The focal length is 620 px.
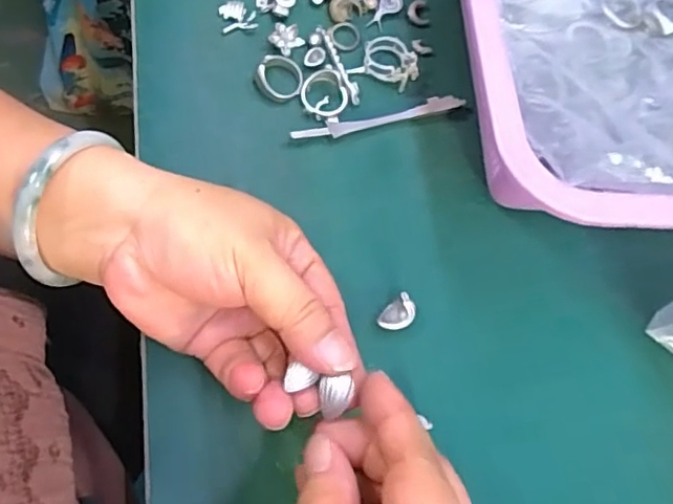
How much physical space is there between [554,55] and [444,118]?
0.062m

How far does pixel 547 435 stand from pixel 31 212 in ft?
0.848

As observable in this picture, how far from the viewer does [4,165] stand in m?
0.234

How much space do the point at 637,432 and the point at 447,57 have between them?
21.2 centimetres

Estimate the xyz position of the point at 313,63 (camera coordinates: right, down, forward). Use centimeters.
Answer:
(-1.4, -10.9, 34.6)

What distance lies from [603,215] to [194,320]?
16.9cm

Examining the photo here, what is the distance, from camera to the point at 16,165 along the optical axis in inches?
9.24

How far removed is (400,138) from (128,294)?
0.584 feet

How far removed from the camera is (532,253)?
1.147ft

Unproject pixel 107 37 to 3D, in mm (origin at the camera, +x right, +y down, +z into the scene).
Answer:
(-332, -312, 818)

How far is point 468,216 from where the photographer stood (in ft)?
1.142

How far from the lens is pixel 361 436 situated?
0.246 m

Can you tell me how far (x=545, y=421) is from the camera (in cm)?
33.4

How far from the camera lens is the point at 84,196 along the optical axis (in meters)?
0.234

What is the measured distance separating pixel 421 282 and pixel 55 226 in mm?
183

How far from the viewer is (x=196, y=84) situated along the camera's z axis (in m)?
0.334

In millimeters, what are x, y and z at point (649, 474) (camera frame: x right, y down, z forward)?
(138, 97, 338)

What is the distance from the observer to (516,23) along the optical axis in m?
0.329
